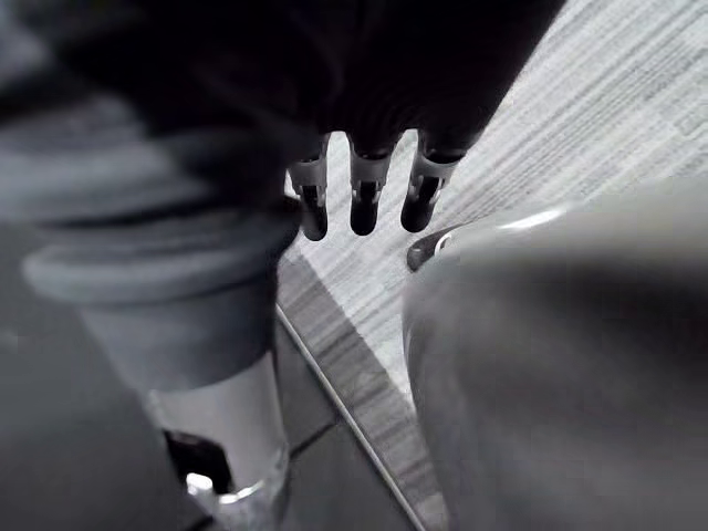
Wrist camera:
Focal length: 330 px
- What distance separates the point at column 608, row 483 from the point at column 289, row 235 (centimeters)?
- I get 14.4 centimeters.
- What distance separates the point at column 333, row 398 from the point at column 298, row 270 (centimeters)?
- I get 24.2 centimeters.
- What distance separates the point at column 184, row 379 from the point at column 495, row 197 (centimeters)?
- I get 54.9 centimeters.
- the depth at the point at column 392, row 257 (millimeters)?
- 579 millimeters or so.
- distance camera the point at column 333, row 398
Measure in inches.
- I'd say 22.6 inches.
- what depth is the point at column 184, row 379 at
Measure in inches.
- It's about 2.4 inches away.
